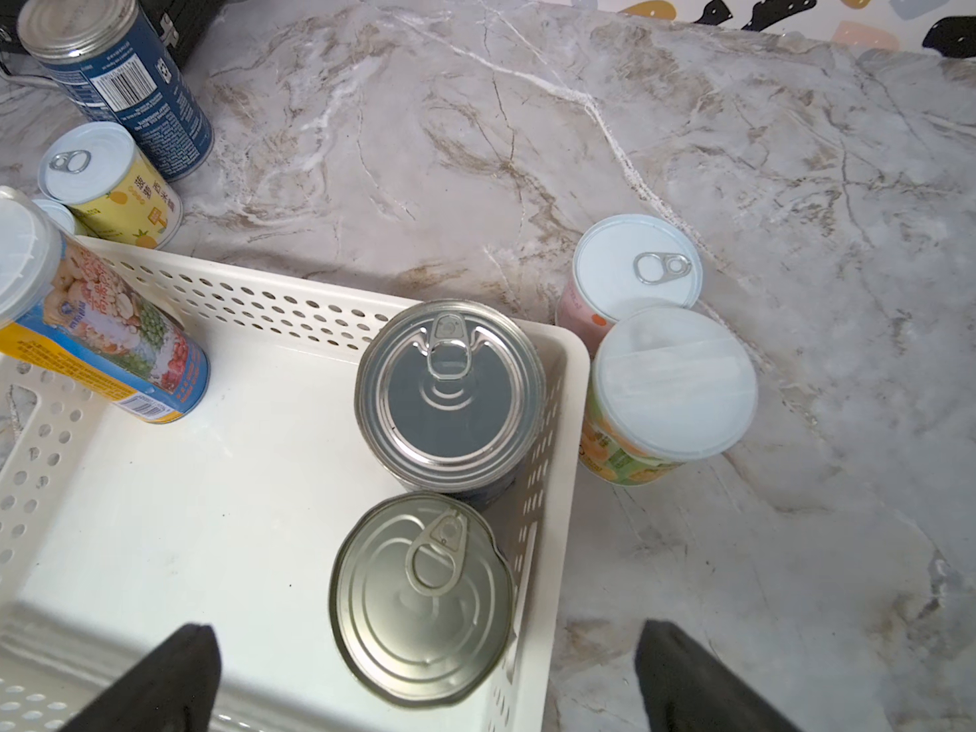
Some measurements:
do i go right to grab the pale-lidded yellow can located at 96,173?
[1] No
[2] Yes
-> [1] No
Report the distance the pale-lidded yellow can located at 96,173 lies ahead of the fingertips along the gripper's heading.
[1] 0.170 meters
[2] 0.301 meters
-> [2] 0.301 meters
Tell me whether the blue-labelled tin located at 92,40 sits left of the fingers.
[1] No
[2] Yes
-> [2] Yes
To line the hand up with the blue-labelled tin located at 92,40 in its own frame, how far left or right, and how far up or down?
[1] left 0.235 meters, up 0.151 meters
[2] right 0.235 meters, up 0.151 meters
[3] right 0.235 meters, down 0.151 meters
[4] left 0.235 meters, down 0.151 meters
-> [1] left 0.235 meters, up 0.151 meters
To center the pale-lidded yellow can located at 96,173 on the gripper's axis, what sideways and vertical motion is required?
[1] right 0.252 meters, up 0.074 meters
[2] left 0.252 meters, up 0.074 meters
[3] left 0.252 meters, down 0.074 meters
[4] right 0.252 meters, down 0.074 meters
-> [2] left 0.252 meters, up 0.074 meters
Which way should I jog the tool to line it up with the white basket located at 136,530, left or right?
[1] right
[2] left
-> [2] left
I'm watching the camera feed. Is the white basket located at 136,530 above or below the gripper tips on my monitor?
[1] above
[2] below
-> [1] above
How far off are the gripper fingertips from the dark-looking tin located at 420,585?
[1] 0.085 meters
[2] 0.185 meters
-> [1] 0.085 meters
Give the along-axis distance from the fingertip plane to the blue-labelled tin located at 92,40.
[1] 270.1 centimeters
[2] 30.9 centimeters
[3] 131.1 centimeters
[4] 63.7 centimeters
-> [2] 30.9 centimeters
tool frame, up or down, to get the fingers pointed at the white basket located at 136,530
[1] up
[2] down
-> [2] down
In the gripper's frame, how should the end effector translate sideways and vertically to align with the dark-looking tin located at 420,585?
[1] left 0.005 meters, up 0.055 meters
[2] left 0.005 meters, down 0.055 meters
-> [2] left 0.005 meters, down 0.055 meters
